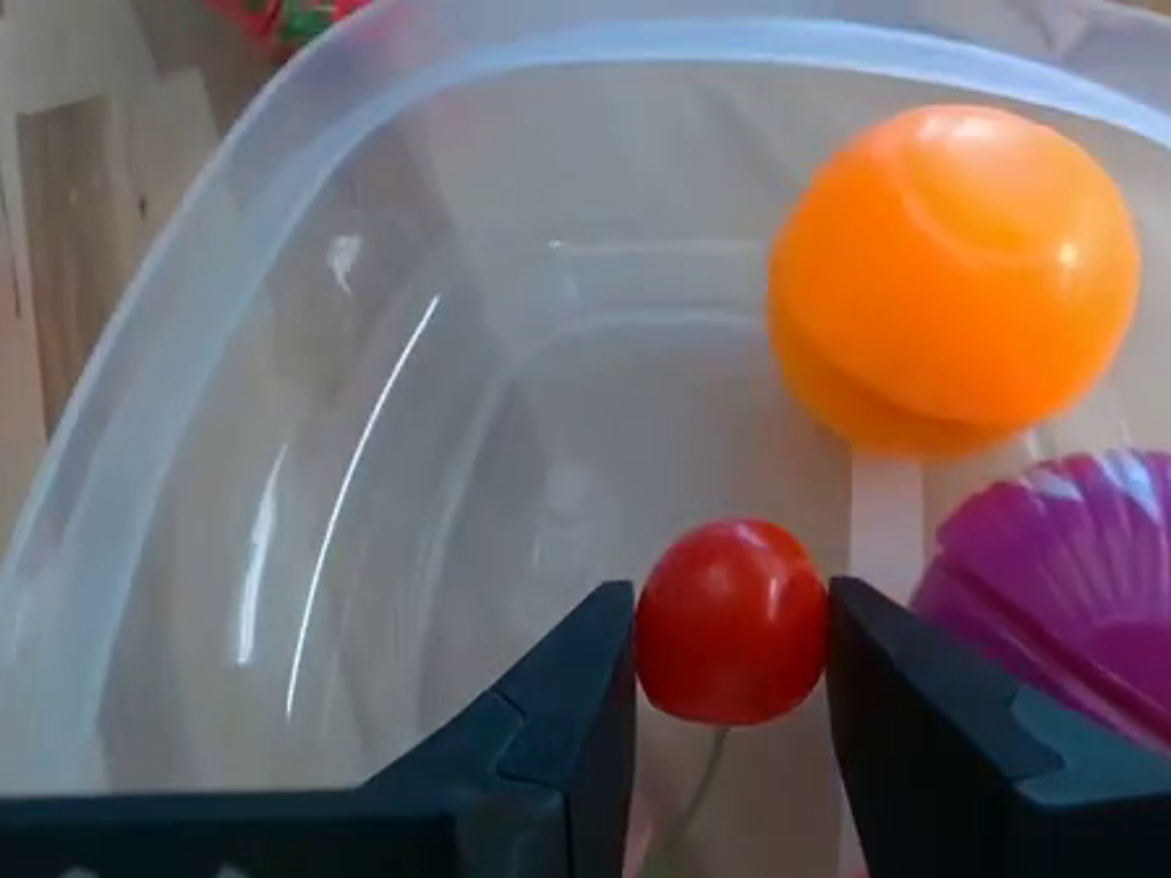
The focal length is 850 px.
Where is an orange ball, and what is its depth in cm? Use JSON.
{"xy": [952, 257], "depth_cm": 12.0}
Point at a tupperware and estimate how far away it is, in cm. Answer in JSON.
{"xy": [429, 395], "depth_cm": 16.7}
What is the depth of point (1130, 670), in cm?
9.6
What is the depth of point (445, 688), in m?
0.141
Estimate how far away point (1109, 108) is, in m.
0.195
